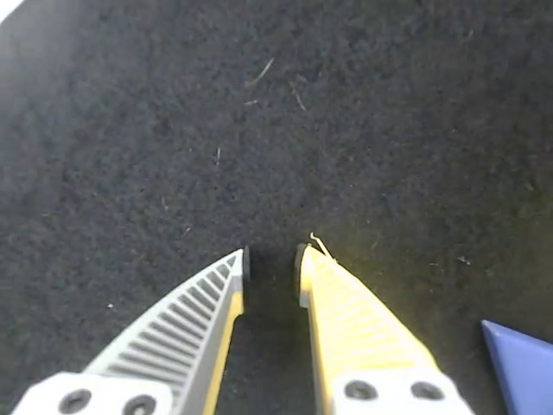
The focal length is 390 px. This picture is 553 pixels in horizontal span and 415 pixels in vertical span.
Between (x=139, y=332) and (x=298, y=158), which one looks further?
(x=298, y=158)

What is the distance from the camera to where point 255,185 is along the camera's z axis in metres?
0.114

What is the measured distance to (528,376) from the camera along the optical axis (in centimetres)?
11.8

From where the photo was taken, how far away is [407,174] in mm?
111

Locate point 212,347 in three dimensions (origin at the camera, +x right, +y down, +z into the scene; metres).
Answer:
(-0.013, 0.033, 0.090)

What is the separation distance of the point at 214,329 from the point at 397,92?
77 millimetres

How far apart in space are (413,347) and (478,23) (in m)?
0.081

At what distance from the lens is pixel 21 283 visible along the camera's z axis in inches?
4.88

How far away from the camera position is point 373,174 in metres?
0.111

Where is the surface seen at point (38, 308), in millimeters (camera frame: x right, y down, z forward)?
(-73, 34, 126)

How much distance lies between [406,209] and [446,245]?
0.016m

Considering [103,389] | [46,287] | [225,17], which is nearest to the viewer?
[103,389]

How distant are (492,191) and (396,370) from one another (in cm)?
6.3

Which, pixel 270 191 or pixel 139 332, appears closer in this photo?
pixel 139 332

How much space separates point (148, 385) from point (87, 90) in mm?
79

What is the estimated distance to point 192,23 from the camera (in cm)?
10.4

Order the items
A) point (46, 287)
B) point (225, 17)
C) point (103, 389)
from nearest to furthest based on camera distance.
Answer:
1. point (103, 389)
2. point (225, 17)
3. point (46, 287)

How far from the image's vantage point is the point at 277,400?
0.426 feet

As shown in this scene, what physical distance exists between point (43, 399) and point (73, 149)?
0.226ft

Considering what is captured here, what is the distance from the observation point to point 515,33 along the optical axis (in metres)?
0.100

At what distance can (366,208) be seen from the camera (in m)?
0.114

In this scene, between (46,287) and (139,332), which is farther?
(46,287)

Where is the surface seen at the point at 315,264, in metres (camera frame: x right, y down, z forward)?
(0.014, 0.017, 0.109)
